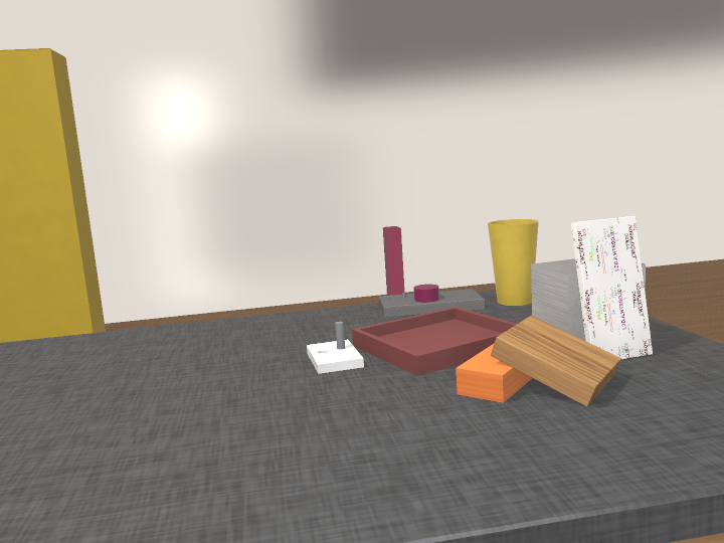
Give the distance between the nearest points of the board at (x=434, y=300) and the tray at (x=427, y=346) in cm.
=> 5.5
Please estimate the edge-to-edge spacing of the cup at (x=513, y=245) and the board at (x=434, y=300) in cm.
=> 2.4
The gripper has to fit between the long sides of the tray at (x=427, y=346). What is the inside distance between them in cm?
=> 11.9
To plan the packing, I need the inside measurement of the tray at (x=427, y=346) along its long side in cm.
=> 13.7
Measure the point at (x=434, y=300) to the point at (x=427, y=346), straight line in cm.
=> 18.1
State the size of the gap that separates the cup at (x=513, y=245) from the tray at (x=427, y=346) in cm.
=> 10.2
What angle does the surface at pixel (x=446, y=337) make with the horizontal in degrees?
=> 0
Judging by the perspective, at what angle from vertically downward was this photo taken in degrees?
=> 80
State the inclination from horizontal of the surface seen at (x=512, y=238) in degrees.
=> 85
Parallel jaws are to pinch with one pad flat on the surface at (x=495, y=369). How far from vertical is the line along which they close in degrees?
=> 2
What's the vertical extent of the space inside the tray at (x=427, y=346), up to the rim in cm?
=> 1.4
